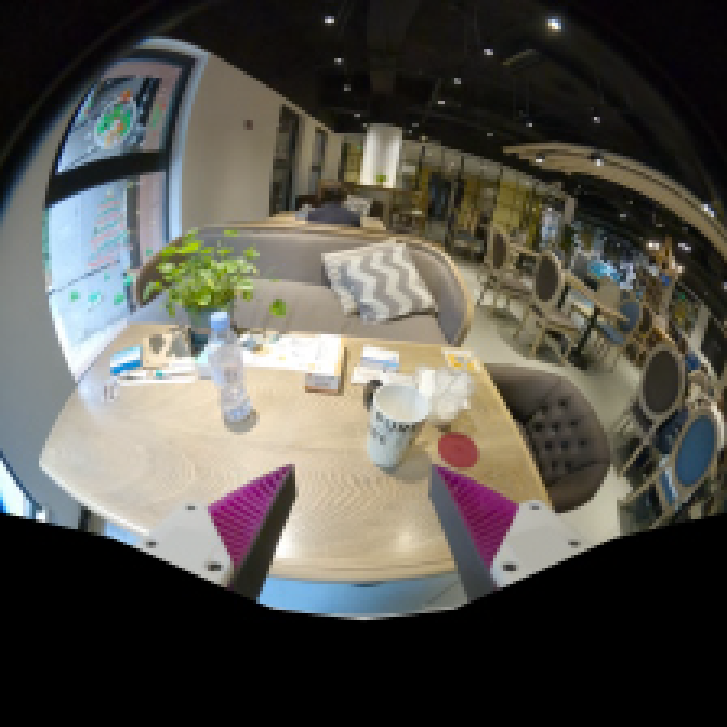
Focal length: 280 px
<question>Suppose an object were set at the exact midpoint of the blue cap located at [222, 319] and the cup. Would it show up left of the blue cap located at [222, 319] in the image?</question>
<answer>no</answer>
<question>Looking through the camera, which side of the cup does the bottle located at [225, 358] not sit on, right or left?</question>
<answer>right</answer>
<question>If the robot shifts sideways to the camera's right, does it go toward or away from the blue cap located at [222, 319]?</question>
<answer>away from</answer>
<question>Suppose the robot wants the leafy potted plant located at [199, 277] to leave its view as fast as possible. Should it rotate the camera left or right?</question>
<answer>right</answer>
